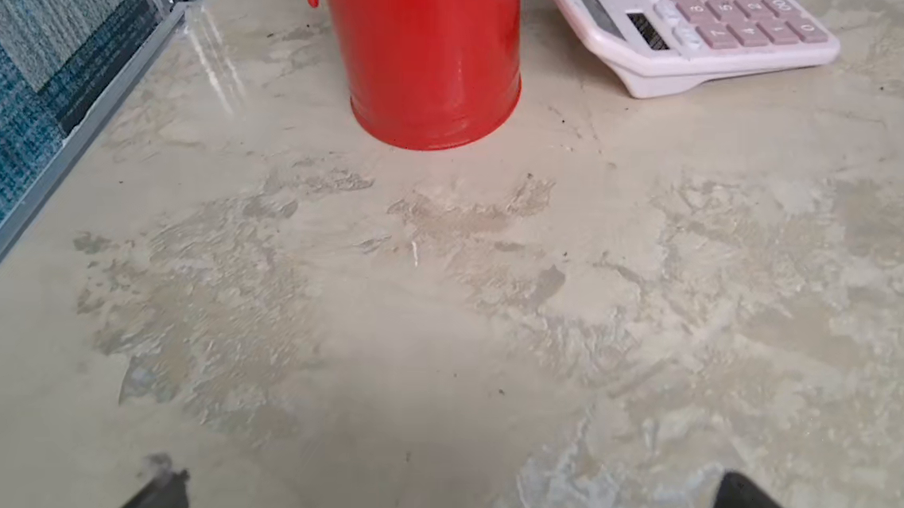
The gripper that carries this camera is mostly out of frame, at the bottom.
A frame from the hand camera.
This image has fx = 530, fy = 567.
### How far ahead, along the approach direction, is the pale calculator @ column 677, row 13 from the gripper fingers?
21.9 centimeters

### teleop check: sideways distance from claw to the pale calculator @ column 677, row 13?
Right by 11.4 centimeters

